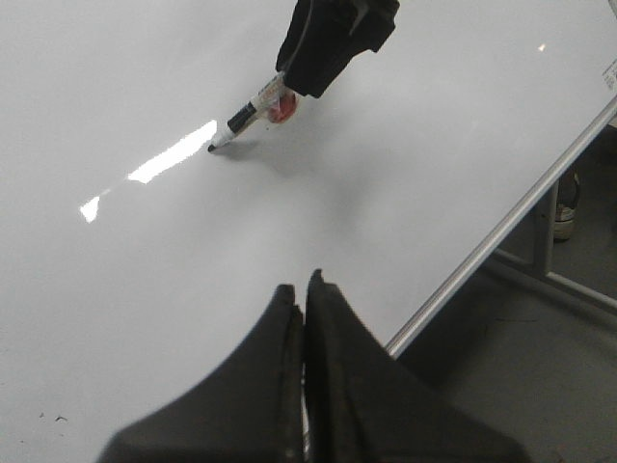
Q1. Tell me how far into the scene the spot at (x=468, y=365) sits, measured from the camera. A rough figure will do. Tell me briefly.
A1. Seen from the camera, the spot at (x=468, y=365) lies at a depth of 114 cm.

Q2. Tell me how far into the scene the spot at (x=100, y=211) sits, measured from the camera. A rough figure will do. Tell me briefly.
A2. Seen from the camera, the spot at (x=100, y=211) lies at a depth of 36 cm.

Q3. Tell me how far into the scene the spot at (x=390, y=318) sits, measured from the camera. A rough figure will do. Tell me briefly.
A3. Seen from the camera, the spot at (x=390, y=318) lies at a depth of 46 cm.

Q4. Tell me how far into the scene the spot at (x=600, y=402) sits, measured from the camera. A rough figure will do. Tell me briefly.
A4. Seen from the camera, the spot at (x=600, y=402) lies at a depth of 100 cm.

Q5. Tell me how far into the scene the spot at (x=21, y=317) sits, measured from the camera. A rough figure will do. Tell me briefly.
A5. Seen from the camera, the spot at (x=21, y=317) lies at a depth of 33 cm.

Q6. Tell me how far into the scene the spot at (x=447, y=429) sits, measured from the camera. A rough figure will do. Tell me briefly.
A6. Seen from the camera, the spot at (x=447, y=429) lies at a depth of 6 cm.

